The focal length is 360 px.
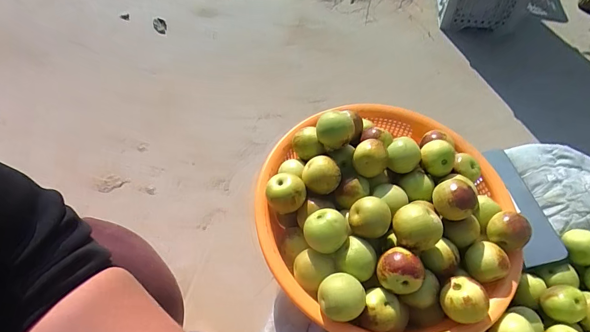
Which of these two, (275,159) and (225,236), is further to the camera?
(225,236)

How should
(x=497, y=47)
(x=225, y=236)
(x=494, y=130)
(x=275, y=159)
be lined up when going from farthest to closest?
(x=497, y=47) > (x=494, y=130) > (x=225, y=236) > (x=275, y=159)

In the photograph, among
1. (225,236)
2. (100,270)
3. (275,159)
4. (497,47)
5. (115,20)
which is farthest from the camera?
(115,20)

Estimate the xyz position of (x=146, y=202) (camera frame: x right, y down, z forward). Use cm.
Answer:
(-39.5, 9.6, 96.4)

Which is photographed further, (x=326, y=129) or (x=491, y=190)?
(x=491, y=190)

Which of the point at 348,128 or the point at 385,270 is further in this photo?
the point at 348,128

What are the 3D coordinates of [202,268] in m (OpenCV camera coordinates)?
(-0.217, 0.242, 0.852)

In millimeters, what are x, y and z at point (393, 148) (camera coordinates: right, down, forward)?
(101, -18, 371)

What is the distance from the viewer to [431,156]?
1.227ft

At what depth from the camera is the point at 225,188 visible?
38.59 inches

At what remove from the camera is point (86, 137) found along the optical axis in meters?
1.190

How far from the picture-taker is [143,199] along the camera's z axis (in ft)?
3.181

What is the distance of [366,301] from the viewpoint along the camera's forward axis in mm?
308

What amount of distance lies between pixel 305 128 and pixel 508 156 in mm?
275

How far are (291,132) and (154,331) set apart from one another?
0.752 ft

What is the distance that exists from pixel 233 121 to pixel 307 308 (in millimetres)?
933

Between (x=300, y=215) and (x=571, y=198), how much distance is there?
307mm

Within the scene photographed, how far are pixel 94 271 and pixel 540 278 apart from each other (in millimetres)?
417

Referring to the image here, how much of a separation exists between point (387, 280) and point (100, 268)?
0.728 feet

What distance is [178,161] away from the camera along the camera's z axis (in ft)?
3.506

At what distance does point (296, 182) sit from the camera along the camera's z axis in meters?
0.352

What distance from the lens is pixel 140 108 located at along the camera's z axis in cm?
118.4

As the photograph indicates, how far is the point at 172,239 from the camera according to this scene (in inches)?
34.67
